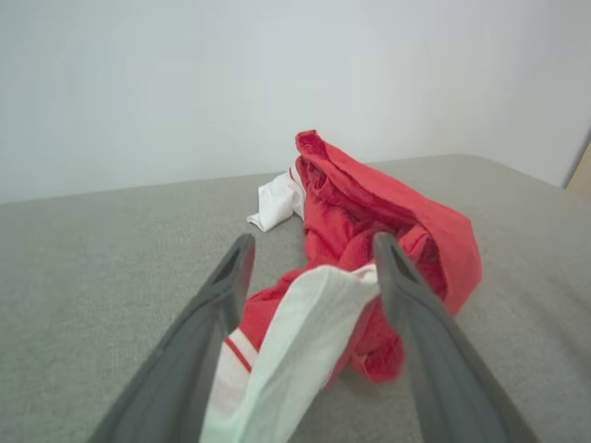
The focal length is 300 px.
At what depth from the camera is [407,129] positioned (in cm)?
74.3

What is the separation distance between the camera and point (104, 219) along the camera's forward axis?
334mm

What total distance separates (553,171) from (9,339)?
1.465m

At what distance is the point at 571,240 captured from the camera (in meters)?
0.334

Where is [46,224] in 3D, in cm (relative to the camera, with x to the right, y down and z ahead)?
(-26.6, 0.4, 32.4)

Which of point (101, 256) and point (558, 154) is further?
point (558, 154)

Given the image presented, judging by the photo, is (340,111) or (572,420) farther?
(340,111)

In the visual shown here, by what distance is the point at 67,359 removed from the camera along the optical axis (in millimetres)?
190

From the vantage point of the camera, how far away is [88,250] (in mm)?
283

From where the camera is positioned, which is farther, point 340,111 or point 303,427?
point 340,111

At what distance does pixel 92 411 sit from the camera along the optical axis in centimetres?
16.6

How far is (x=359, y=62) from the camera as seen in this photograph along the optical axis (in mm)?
628

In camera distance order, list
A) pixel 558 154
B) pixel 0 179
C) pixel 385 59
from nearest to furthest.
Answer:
pixel 0 179 → pixel 385 59 → pixel 558 154

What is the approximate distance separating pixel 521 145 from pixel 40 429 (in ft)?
3.973

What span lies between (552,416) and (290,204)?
281 millimetres

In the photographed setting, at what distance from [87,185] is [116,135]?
0.106 metres

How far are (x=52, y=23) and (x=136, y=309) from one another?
0.473 metres

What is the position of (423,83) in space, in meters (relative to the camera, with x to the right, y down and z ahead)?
(0.305, -0.327, 0.702)

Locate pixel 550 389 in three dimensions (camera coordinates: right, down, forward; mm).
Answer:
(182, 120, 191)

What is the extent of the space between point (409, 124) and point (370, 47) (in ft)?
0.696

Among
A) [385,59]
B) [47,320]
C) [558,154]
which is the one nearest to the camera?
[47,320]

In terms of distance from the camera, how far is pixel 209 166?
61.2cm

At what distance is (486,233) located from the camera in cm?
33.3
